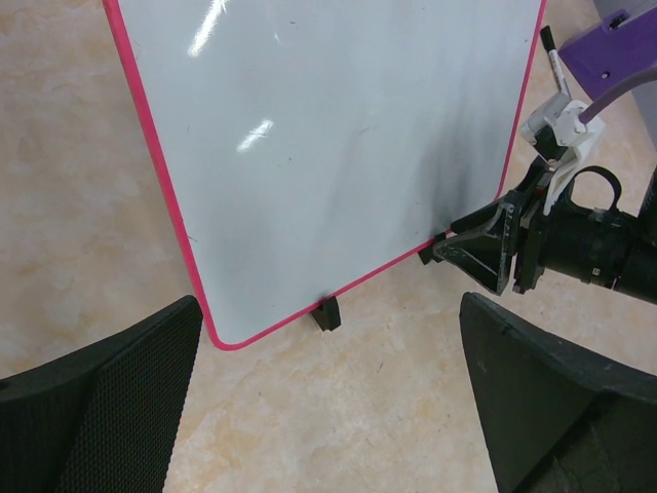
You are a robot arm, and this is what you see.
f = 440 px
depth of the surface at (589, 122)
12.2 in
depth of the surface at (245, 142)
10.6 in
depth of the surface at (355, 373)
16.6 in
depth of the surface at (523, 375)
3.9 in
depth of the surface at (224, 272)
12.2 in
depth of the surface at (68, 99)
15.2 in
